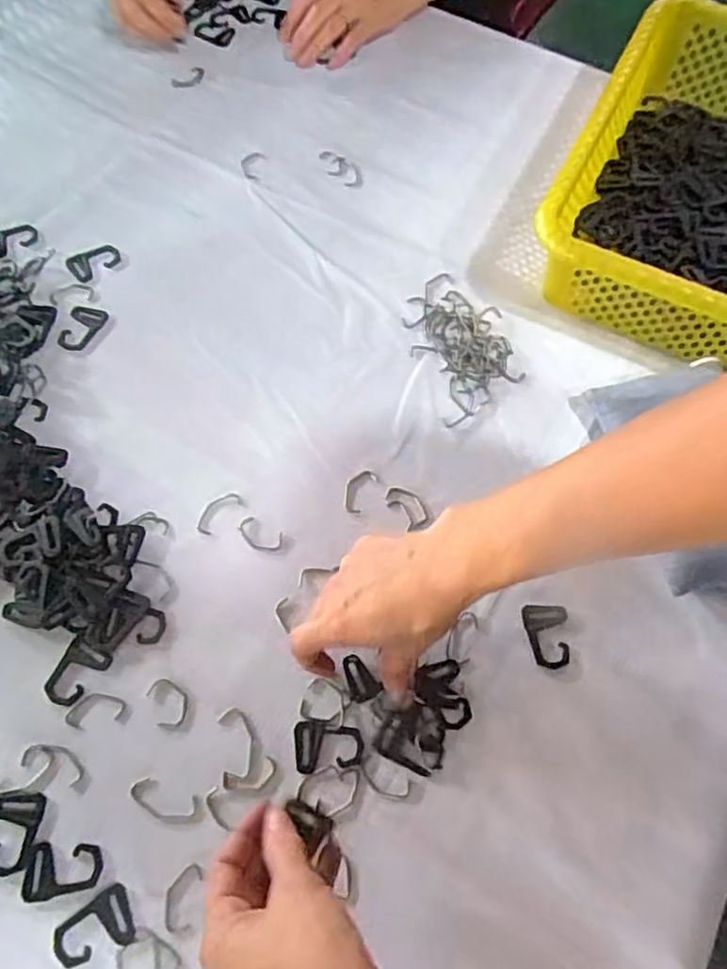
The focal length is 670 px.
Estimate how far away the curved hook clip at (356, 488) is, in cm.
49.3
